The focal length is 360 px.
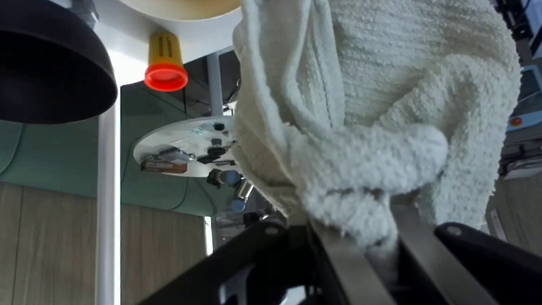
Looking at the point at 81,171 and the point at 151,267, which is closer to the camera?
the point at 81,171

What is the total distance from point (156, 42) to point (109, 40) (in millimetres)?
58

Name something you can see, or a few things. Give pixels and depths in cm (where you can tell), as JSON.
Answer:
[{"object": "towel", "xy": [398, 66]}, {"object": "yellow-and-red bottle", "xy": [167, 61], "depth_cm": 41.9}]

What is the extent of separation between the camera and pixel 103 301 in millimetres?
385

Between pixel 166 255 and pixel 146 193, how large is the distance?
0.68 meters

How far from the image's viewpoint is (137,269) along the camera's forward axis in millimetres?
2785

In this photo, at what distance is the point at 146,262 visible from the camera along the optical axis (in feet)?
9.45

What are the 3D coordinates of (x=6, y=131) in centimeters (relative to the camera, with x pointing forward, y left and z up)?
(189.2, 138.6, 10.7)

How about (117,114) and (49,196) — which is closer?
(117,114)

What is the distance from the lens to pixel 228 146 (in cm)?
212.1

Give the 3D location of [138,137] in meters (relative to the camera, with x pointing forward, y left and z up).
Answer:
(2.430, 0.896, 0.102)

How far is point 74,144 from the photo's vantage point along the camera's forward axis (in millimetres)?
2188

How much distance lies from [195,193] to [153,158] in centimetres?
132.2

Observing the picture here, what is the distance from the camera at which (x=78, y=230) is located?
237.4 cm

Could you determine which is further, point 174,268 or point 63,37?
point 174,268

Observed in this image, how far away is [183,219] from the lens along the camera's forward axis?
3497 millimetres

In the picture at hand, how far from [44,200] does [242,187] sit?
1.40 metres

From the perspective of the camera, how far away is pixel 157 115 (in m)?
2.37
